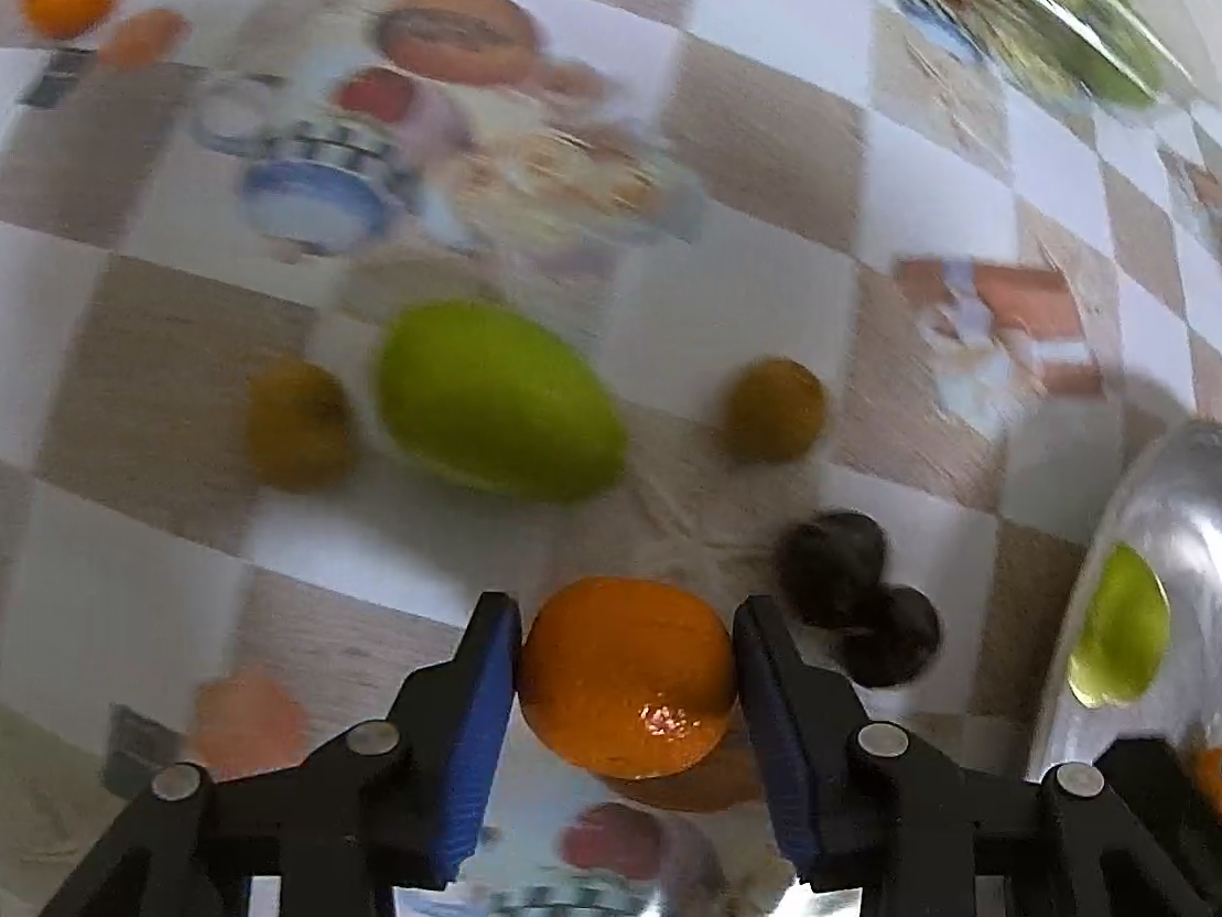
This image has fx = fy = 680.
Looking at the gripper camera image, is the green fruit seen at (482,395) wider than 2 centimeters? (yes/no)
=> Yes
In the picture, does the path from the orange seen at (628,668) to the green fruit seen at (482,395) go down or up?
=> Up
